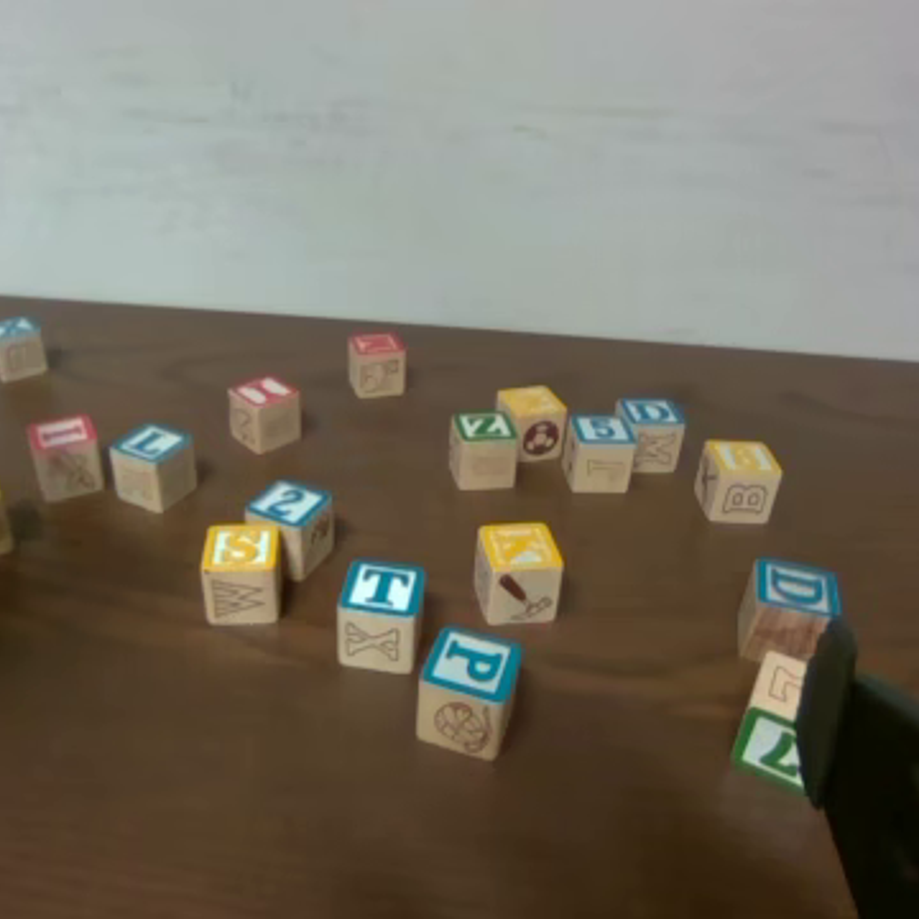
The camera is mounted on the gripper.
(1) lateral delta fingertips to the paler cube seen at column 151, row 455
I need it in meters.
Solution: 0.112 left
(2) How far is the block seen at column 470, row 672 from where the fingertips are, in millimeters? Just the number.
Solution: 193
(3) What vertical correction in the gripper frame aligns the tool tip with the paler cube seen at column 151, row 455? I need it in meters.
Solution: 0.094 down
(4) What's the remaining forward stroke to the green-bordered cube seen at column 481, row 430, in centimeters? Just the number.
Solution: 31.8
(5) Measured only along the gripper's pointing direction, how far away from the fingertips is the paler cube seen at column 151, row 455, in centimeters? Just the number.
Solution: 29.0
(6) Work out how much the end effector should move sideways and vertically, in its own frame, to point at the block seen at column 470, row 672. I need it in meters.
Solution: 0.030 right / 0.112 down
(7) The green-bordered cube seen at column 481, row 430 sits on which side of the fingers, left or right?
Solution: right
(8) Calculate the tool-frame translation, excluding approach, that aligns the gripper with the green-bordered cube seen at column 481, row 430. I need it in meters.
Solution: 0.049 right / 0.092 down
